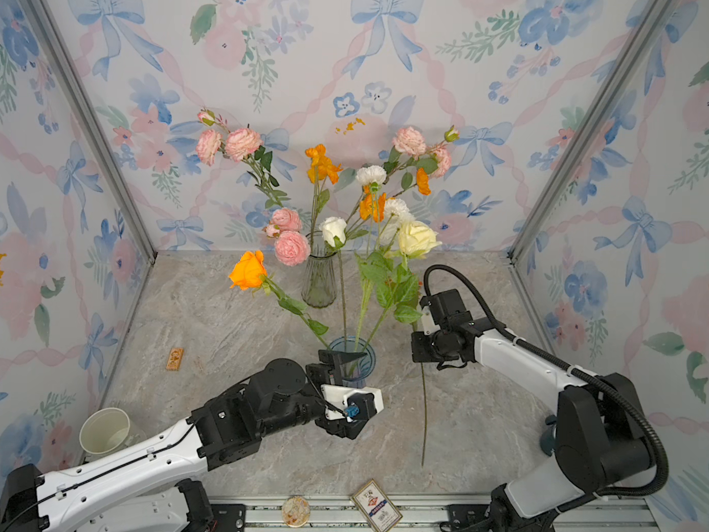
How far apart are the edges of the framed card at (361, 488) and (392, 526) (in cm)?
8.6
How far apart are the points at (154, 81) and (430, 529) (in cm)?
112.9
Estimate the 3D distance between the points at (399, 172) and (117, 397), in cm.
86.3
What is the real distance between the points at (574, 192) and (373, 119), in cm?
57.0
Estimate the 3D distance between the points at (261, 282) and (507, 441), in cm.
67.2
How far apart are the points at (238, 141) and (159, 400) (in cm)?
62.4
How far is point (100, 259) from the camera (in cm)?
99.3
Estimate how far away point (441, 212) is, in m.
1.152
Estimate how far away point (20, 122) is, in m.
0.776
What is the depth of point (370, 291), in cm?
73.7
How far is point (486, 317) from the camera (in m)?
0.647
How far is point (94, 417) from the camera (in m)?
0.791
